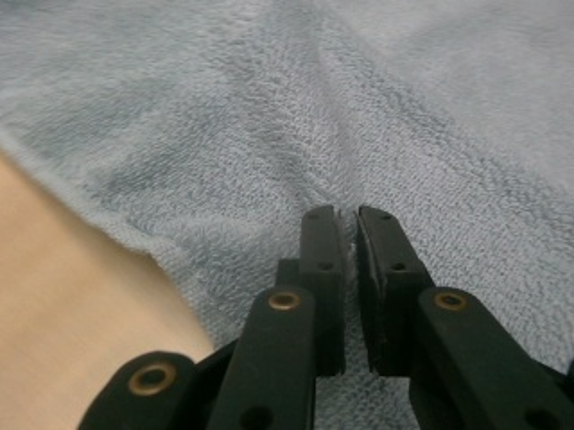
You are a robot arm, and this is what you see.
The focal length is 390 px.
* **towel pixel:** (469, 117)
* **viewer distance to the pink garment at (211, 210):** Pink garment not visible.
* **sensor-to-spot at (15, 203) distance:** 132 millimetres.
